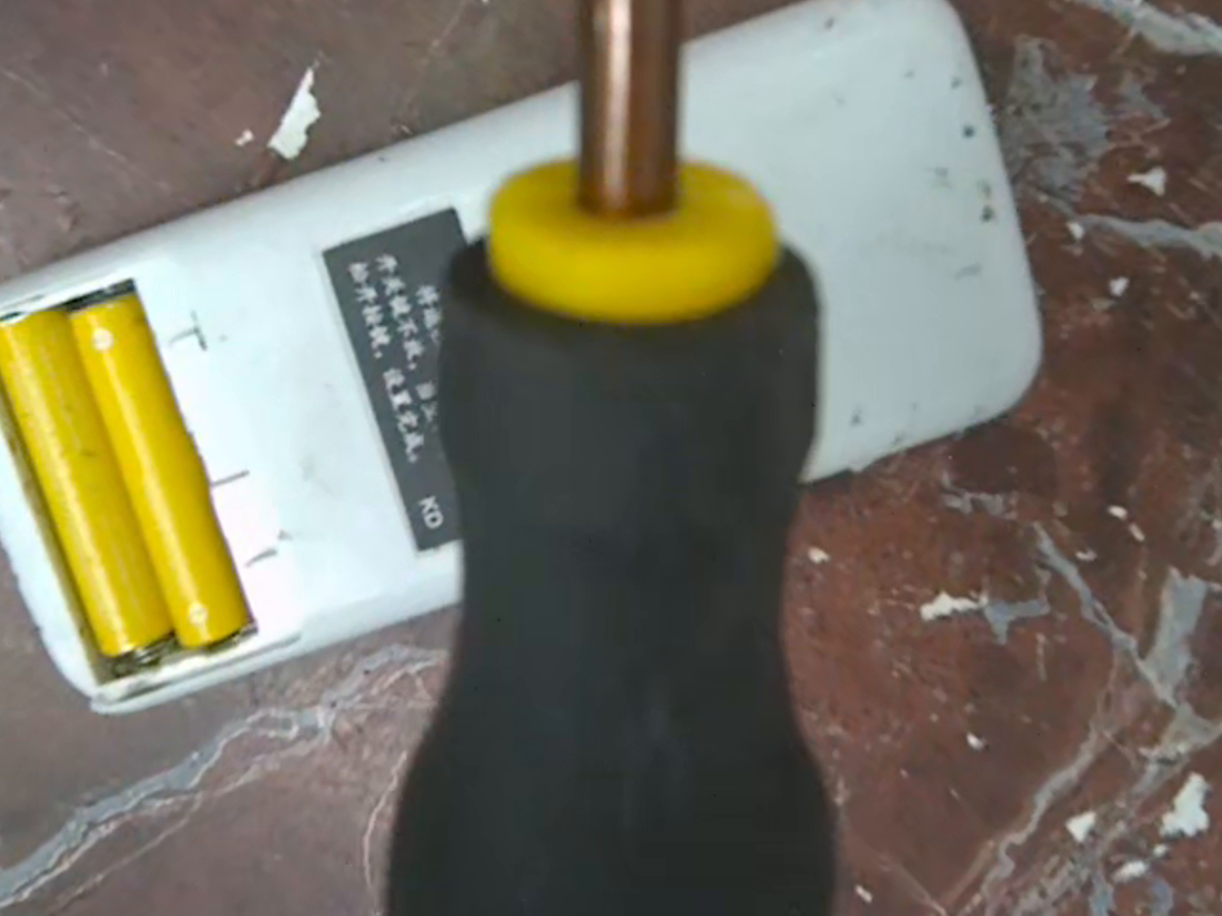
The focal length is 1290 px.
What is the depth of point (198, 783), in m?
0.18
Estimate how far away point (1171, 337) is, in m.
0.18
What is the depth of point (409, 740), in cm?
18.3
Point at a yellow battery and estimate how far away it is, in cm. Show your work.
Pixel: (160, 460)
Opposite edges: (102, 300), (222, 643)
Size in the image = √((222 - 102)² + (643 - 300)²) = 363 px
True size ≈ 4.3 cm
Depth = focal length × true size / size in the image = 1290 × 4.3 / 363 = 15.3 cm
